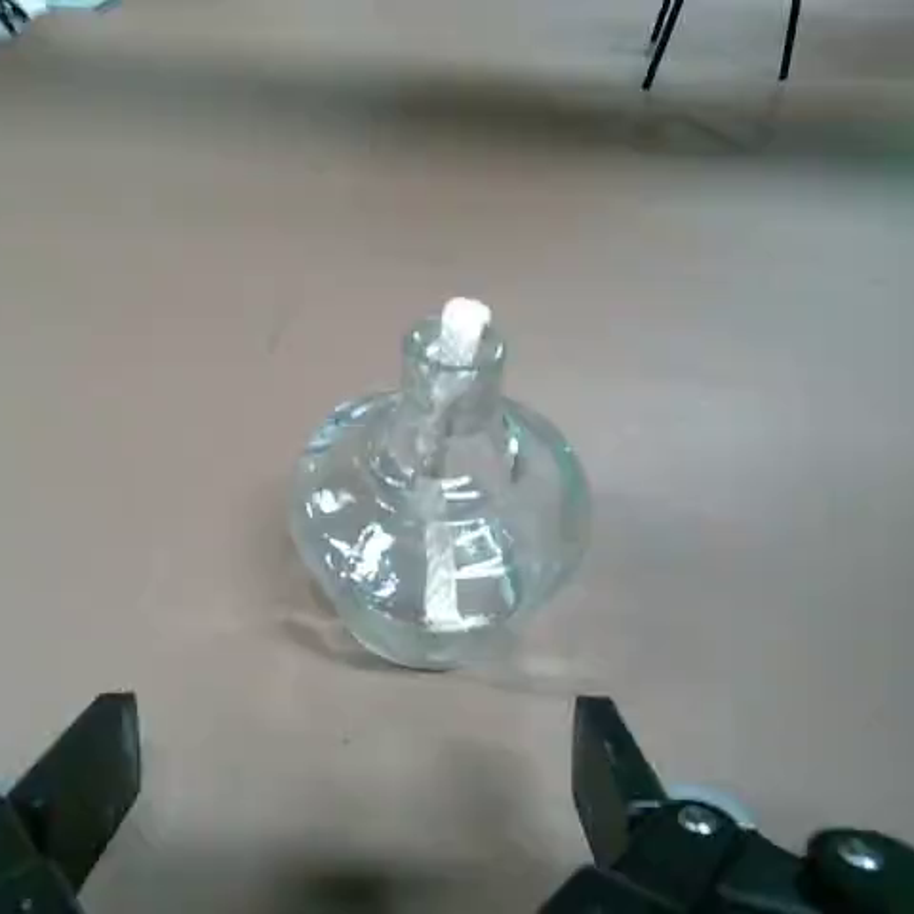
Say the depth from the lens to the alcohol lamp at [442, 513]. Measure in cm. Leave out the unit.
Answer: 18.6
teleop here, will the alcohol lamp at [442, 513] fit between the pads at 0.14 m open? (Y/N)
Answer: Y
